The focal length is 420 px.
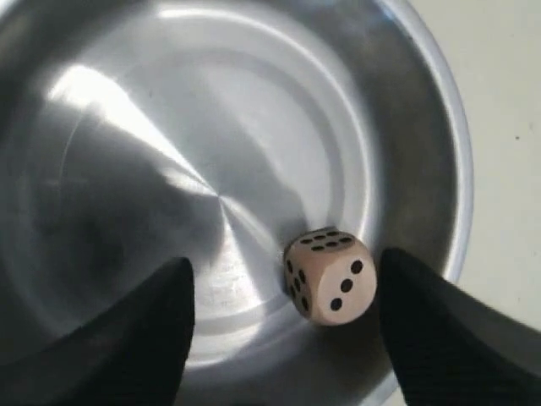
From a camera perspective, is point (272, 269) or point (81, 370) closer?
point (81, 370)

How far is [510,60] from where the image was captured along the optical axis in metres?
0.22

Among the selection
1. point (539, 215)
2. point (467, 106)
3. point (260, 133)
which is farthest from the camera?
point (539, 215)

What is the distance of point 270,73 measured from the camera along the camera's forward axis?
0.17 metres

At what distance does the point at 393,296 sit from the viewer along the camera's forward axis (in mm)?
107

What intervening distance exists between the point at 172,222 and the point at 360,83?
97 mm

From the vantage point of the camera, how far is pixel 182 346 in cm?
10.7

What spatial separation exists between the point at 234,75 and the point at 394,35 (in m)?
0.06

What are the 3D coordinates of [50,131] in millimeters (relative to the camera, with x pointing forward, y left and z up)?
(147, 77, 19)

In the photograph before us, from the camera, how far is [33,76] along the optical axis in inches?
5.33

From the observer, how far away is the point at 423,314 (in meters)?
0.09

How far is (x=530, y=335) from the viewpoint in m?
0.07

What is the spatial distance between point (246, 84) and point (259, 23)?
24 millimetres

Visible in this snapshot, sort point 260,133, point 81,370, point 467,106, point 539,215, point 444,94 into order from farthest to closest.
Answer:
point 539,215
point 467,106
point 260,133
point 444,94
point 81,370

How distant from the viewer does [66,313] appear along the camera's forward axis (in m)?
0.15

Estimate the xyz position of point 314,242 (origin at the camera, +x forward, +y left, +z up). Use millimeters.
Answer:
(170, -18, -23)

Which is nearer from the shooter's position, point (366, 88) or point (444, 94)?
point (444, 94)

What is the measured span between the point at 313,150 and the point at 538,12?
151 mm

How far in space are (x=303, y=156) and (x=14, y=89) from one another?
0.11 meters

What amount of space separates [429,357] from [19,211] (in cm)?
13.5

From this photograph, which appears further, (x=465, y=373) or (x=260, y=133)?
(x=260, y=133)

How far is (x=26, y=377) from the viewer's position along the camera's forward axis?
0.198 feet

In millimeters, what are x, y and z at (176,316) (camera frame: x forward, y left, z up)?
(102, 23, -32)
